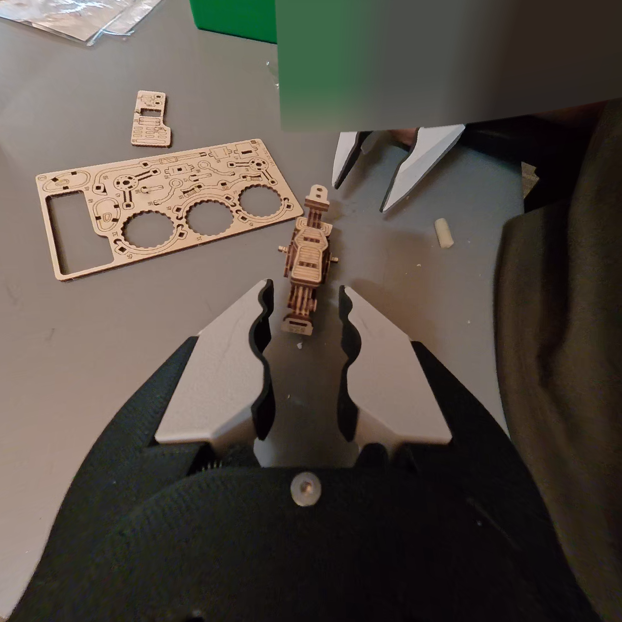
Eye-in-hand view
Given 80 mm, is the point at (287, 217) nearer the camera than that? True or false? false
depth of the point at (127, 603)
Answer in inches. 1.5 in
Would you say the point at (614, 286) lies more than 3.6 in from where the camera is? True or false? true
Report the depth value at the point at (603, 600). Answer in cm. 13.0 cm
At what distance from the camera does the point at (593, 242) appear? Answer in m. 0.163 m
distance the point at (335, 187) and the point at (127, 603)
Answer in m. 0.204 m
